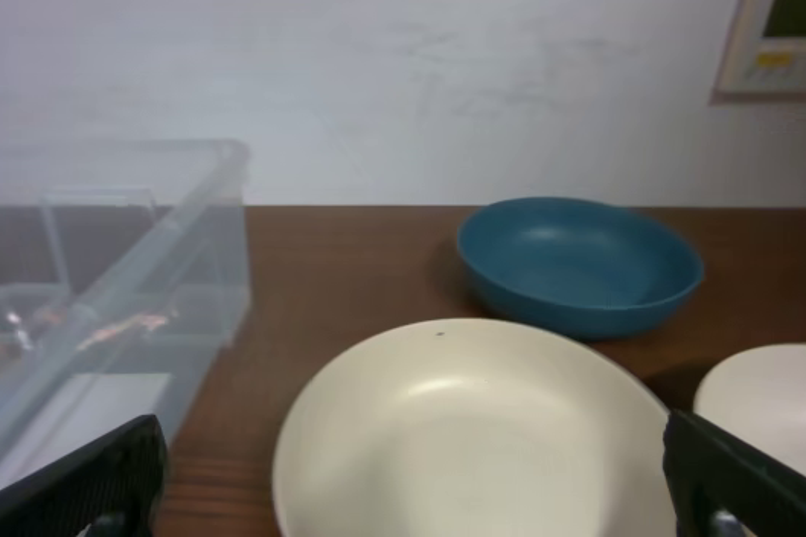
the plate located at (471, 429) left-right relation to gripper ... Right
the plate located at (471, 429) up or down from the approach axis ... Down
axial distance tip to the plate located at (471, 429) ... 17cm
